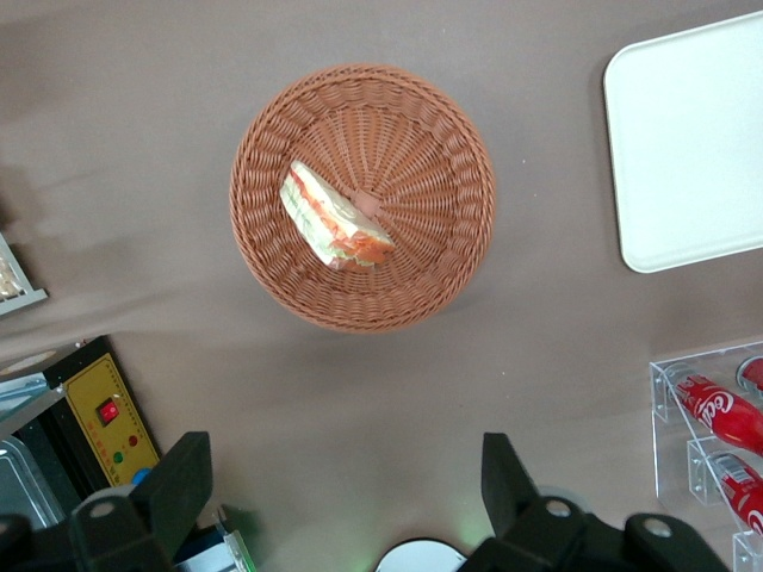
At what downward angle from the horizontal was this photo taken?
about 75 deg
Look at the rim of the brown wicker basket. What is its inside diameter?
about 10.8 in
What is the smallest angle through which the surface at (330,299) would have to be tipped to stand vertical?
about 38 deg
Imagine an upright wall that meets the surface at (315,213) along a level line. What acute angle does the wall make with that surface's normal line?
about 52 deg
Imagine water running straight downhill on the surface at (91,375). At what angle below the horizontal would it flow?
about 89 deg
